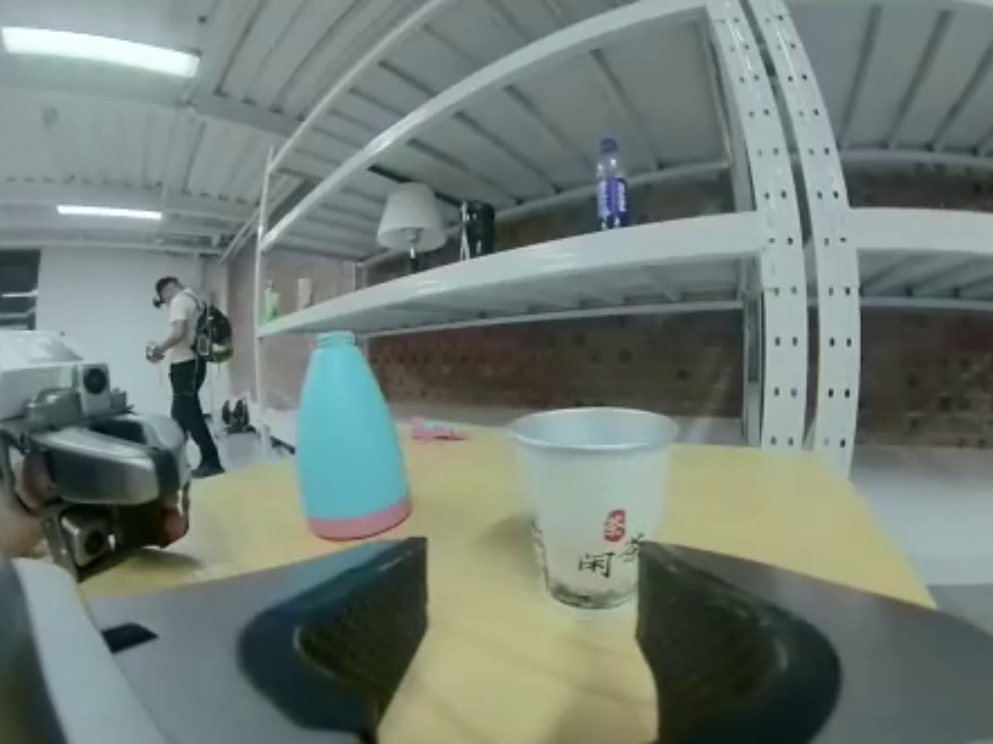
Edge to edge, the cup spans fifty-five millimetres.
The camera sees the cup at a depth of one hundred twenty-five millimetres.
